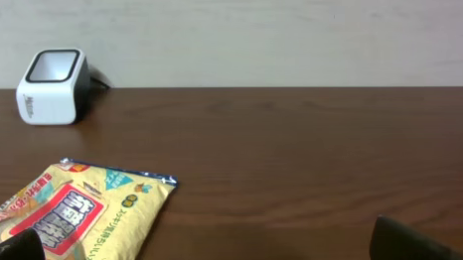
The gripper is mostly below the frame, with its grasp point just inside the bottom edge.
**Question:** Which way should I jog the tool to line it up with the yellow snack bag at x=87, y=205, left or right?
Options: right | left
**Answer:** left

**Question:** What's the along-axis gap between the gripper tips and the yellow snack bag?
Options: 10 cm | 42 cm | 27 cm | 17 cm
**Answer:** 17 cm

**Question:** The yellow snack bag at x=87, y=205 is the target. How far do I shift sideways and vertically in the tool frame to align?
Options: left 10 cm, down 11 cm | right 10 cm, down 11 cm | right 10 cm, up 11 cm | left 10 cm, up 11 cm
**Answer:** left 10 cm, down 11 cm

